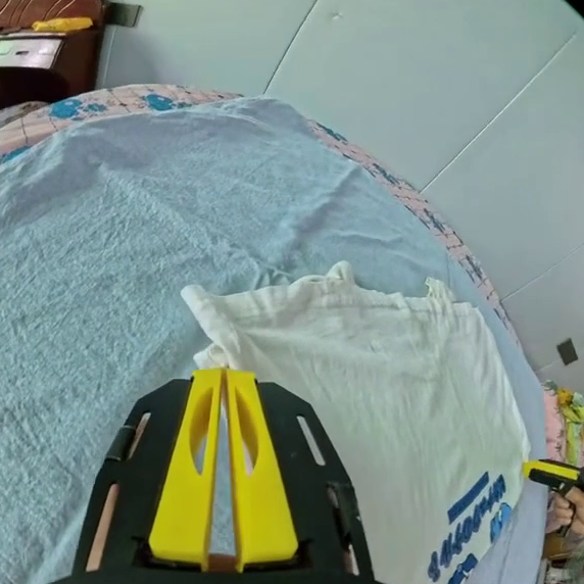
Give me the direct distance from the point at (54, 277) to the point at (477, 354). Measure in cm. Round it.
61 centimeters
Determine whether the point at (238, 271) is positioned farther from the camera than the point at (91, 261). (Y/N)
Y
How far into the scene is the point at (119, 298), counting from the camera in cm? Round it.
19 centimeters
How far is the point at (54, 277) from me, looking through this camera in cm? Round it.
17 centimeters
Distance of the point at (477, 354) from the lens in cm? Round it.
48 centimeters
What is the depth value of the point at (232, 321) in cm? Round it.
22 centimeters
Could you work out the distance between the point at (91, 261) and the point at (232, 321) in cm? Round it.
13 centimeters
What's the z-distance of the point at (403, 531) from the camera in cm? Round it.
20 centimeters
